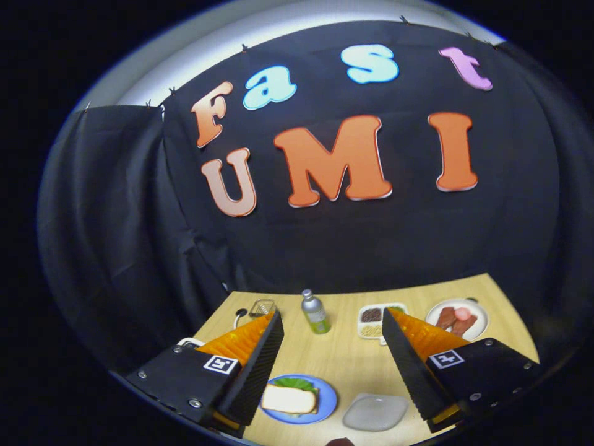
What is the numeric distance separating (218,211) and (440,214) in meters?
0.89

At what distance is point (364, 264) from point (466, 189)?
0.46m

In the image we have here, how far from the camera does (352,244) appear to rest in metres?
0.66

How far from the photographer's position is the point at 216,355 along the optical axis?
0.241ft

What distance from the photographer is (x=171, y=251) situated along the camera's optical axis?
96.6cm

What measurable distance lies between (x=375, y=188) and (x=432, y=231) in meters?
0.24

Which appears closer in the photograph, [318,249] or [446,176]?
[446,176]

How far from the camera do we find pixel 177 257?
38.81 inches

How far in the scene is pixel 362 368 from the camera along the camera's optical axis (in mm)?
370

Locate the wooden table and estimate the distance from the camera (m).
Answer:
[349, 356], 0.425 m

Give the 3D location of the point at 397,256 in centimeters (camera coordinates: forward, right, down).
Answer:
(61.1, 33.4, 12.7)

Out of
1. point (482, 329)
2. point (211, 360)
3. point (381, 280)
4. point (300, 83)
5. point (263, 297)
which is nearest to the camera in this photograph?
point (211, 360)

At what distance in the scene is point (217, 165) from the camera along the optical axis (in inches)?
29.82

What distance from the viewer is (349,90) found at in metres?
0.45

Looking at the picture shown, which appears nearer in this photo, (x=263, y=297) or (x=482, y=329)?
(x=482, y=329)

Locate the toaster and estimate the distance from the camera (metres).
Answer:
[262, 308], 0.725 metres

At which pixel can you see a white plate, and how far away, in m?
(473,310), 0.381 m

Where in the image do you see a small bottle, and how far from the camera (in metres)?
(315, 313), 0.514 metres

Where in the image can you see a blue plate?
[328,402]

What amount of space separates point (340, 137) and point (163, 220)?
988 mm

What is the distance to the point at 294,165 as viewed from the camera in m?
0.60

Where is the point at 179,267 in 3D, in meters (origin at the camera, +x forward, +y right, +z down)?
(0.987, -0.680, 0.271)
